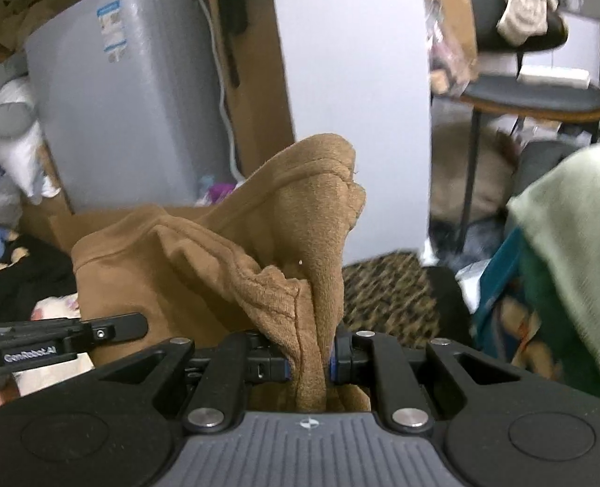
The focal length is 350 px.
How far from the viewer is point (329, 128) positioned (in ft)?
1.866

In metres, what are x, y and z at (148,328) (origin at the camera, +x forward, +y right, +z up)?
(0.214, -0.102, -0.057)

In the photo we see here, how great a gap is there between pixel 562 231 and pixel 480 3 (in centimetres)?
94.6

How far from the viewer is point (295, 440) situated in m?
0.053

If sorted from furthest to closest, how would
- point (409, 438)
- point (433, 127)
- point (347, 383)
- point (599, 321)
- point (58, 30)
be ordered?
point (433, 127) → point (58, 30) → point (599, 321) → point (347, 383) → point (409, 438)

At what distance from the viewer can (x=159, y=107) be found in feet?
2.315

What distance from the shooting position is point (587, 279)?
6.75 inches

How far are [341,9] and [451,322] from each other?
0.530 m

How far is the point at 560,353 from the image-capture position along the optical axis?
195mm

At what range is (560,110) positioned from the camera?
0.537 m

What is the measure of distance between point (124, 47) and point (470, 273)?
3.126 feet

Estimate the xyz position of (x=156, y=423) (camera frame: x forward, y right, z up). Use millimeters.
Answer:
(54, -26, -33)

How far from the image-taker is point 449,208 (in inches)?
33.92

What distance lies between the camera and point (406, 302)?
0.549m

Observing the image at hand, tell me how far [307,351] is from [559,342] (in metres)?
0.216

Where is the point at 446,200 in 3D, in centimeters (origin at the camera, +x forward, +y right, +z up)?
(85.8, 38.6, 11.3)

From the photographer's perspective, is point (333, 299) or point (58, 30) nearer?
point (333, 299)

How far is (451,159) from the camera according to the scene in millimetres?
867

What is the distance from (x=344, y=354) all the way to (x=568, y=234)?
222 mm

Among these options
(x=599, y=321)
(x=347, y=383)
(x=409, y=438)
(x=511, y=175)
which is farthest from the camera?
(x=511, y=175)

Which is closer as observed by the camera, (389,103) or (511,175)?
(389,103)

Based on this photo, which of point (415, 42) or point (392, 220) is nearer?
point (415, 42)

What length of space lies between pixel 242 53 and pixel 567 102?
79.6cm
